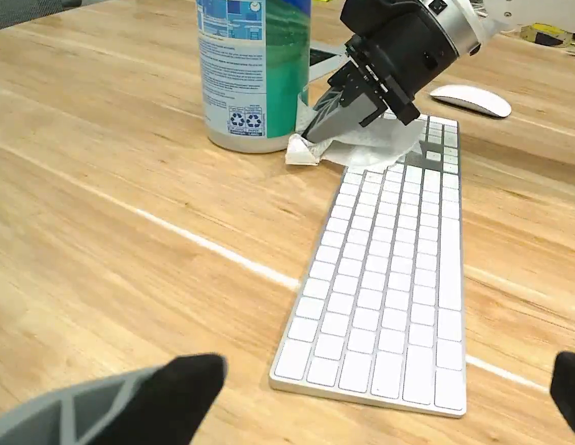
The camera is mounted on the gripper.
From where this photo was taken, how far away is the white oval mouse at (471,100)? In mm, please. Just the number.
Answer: 619
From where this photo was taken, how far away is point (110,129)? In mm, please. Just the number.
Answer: 556
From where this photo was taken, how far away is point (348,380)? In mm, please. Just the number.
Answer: 277
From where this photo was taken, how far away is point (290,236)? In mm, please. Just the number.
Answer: 401
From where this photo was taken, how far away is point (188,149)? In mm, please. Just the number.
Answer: 519
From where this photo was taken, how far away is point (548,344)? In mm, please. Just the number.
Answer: 301
